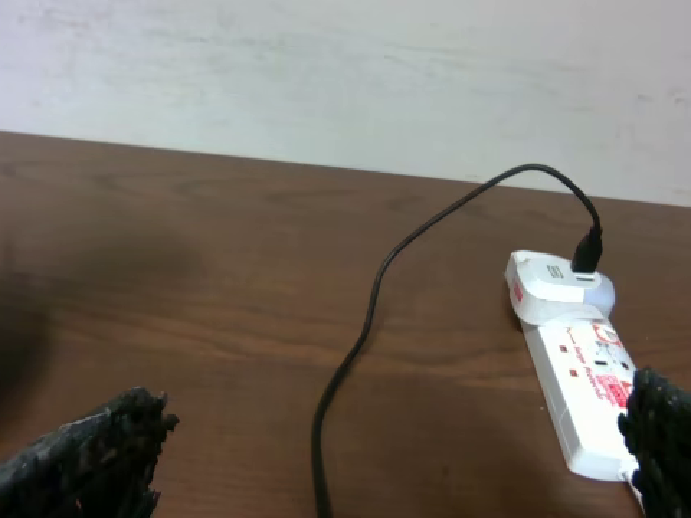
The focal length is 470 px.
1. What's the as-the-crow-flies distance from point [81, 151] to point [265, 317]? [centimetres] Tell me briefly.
Roughly 40.5 centimeters.
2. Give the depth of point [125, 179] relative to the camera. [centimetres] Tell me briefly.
About 54.6 centimeters from the camera.
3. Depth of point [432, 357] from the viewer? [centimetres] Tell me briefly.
Close to 33.1 centimeters.
